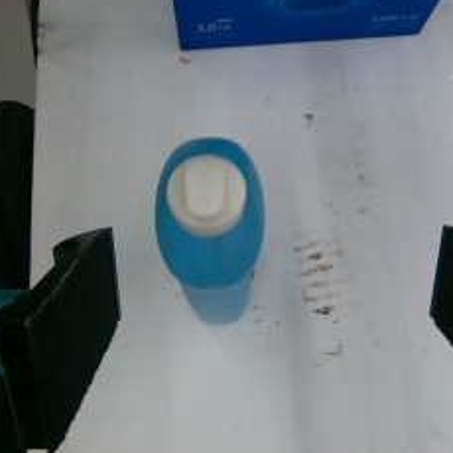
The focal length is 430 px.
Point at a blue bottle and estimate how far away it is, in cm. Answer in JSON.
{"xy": [207, 201], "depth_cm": 17.1}
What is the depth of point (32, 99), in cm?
122.7
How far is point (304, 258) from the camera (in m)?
0.362
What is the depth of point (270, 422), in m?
0.323
